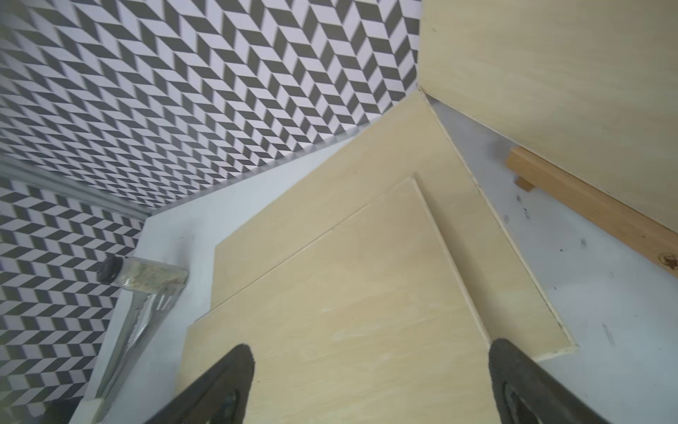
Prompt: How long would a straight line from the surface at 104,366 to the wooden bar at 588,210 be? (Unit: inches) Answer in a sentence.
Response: The surface at 104,366 and the wooden bar at 588,210 are 33 inches apart.

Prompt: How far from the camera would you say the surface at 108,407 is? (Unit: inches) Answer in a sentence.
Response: Along the camera's viewing axis, the surface at 108,407 is 17 inches out.

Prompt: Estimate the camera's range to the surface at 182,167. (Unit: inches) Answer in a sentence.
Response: The camera sees the surface at 182,167 at a depth of 22 inches.

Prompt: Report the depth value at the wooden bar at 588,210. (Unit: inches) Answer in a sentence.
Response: As far as I can tell, the wooden bar at 588,210 is 8 inches from the camera.

